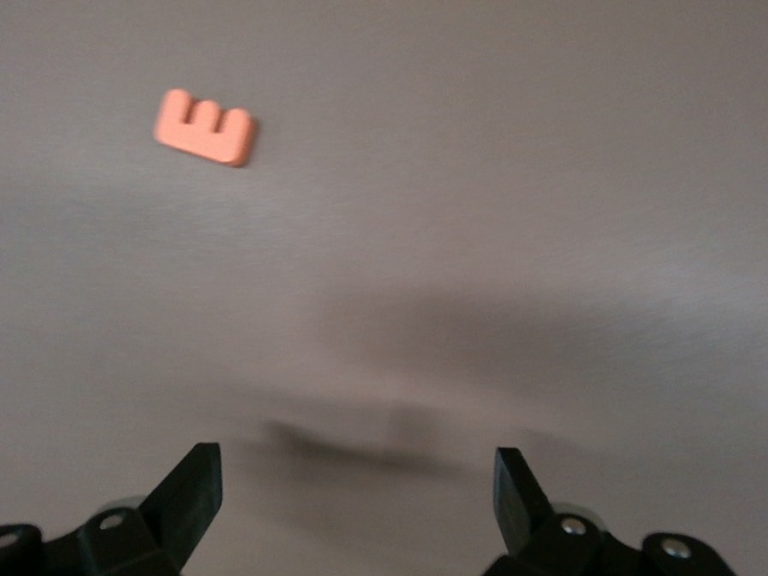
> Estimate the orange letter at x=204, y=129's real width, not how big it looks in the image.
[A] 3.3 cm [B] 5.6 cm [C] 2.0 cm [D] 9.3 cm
[C]
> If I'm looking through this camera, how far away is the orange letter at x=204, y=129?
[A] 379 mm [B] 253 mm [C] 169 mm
[C]
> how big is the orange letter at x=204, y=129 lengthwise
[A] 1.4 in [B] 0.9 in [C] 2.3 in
[A]
